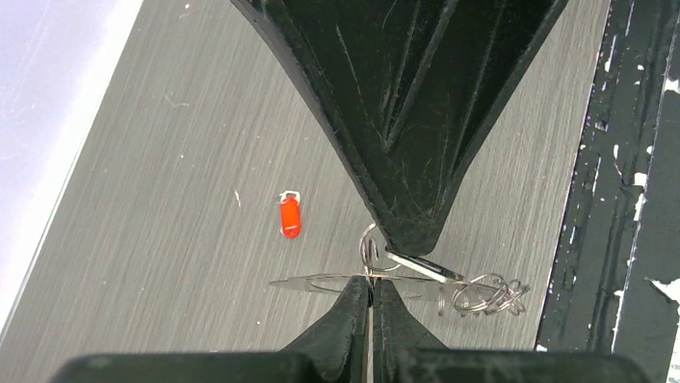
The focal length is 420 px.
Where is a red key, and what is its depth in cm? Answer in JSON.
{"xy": [289, 198], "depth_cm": 49.6}
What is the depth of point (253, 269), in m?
0.491
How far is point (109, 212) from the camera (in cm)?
59.8
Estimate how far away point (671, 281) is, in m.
0.346
